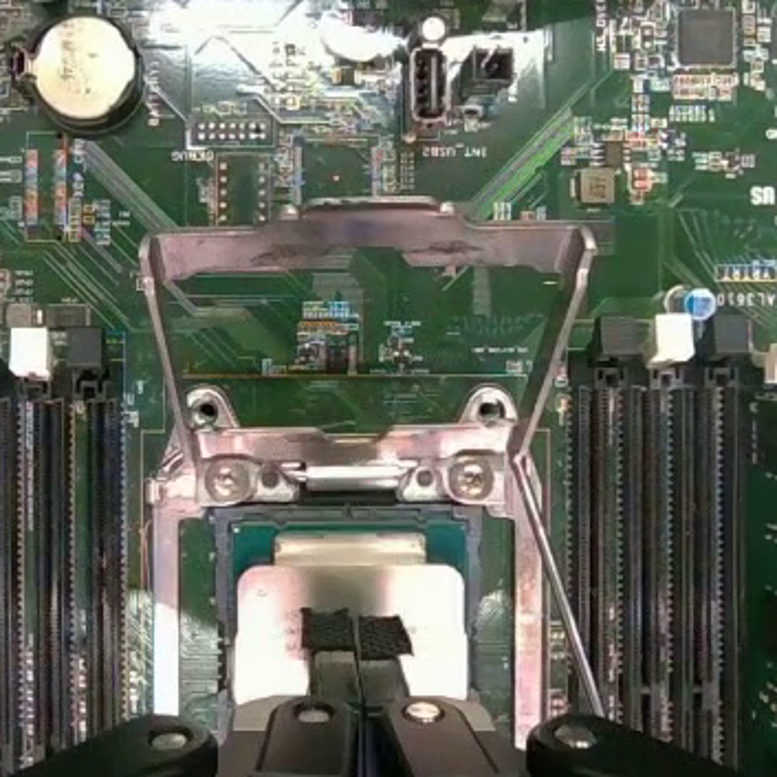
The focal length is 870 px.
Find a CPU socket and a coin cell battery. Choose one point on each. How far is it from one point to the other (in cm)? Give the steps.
CPU socket: at (351, 476), depth ≈ 16.5 cm
Coin cell battery: at (89, 73), depth ≈ 16.8 cm
Gap in the image plane ≈ 9.2 cm
Depth gap = 16.8 - 16.5 = 0.3 cm
Total distance = √(gap in the image plane² + depth gap²) = √(9.2² + 0.3²) = 9.2 cm
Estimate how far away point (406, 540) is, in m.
0.17
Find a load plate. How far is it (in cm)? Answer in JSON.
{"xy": [351, 230], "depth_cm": 17.3}
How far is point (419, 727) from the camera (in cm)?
10.9
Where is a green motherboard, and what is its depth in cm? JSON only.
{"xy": [265, 69], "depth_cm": 17.5}
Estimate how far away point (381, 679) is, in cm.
13.1
